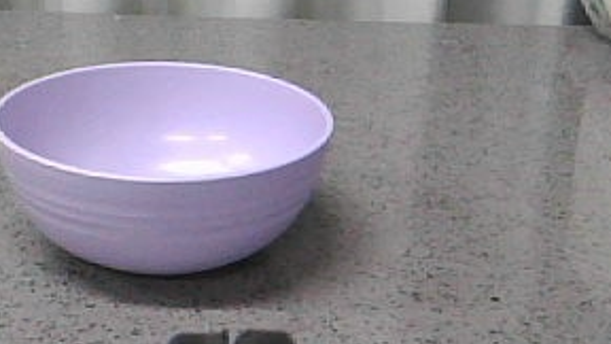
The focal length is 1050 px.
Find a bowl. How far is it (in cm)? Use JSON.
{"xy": [143, 132], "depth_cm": 46.9}
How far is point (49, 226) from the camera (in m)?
0.39
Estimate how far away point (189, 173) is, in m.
0.46
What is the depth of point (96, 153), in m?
0.46
